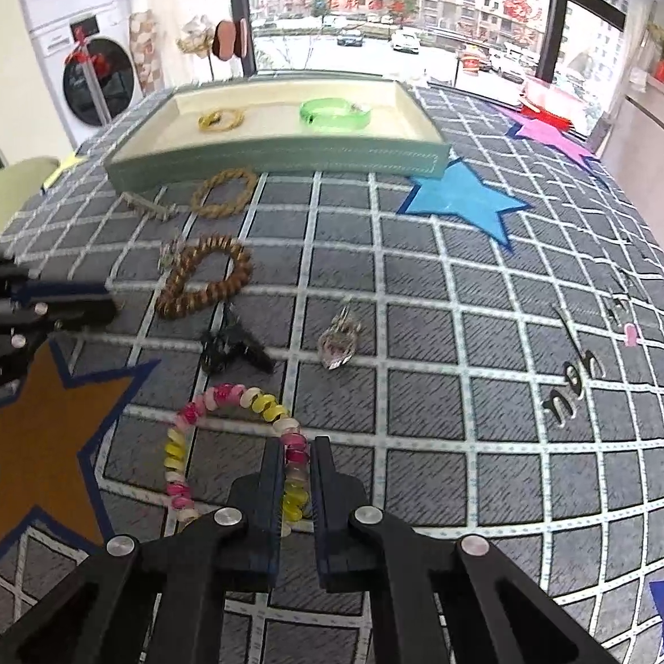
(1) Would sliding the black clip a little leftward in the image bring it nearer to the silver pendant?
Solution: no
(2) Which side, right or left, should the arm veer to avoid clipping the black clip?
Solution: right
